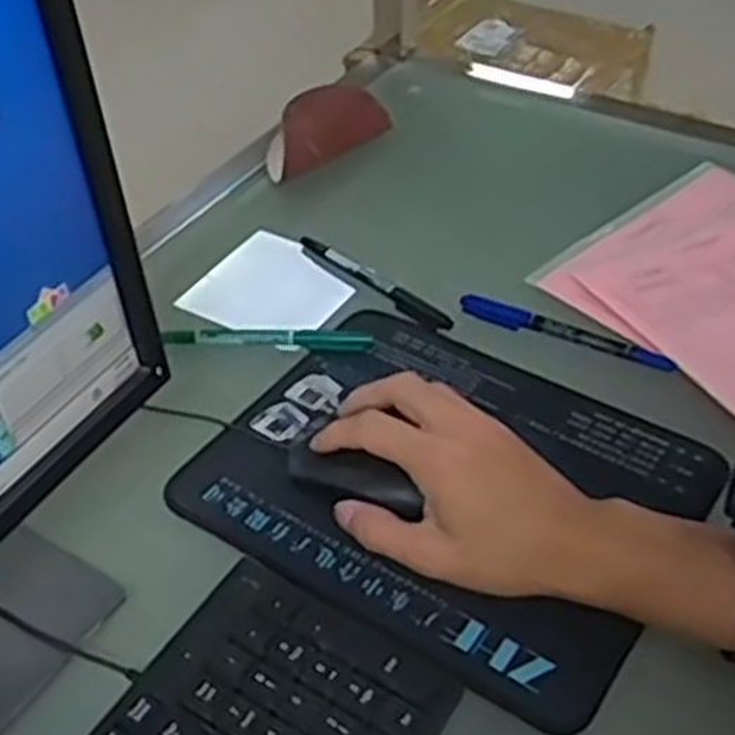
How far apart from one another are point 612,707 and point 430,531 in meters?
0.115

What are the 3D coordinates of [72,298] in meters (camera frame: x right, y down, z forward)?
(-0.132, -0.031, 0.448)

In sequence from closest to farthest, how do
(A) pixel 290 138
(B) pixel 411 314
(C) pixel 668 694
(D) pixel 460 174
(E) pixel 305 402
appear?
(C) pixel 668 694 → (E) pixel 305 402 → (B) pixel 411 314 → (A) pixel 290 138 → (D) pixel 460 174

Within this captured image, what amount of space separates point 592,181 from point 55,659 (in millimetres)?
606

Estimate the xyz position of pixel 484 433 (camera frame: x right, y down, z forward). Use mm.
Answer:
(58, 33, 507)

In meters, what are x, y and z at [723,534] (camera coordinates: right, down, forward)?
(0.166, 0.079, 0.480)

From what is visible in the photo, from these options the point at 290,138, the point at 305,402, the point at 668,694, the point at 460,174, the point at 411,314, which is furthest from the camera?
the point at 460,174

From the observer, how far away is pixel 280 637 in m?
0.464

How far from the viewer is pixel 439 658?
0.477 meters

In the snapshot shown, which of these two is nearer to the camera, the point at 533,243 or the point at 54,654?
the point at 54,654

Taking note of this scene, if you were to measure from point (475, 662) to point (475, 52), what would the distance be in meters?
1.334

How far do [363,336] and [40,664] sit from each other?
0.942 ft

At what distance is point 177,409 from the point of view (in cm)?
60.9

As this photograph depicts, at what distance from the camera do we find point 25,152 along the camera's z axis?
1.322 ft

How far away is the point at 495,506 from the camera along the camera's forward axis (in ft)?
1.604

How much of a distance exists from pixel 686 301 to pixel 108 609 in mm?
423

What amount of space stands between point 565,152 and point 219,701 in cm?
59.9

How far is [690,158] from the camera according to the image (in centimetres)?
83.9

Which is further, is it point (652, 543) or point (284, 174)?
point (284, 174)

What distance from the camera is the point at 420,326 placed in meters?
0.667

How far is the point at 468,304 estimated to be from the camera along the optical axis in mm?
687

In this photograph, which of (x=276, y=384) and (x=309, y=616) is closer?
(x=309, y=616)

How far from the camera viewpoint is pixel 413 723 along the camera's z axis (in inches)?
17.25
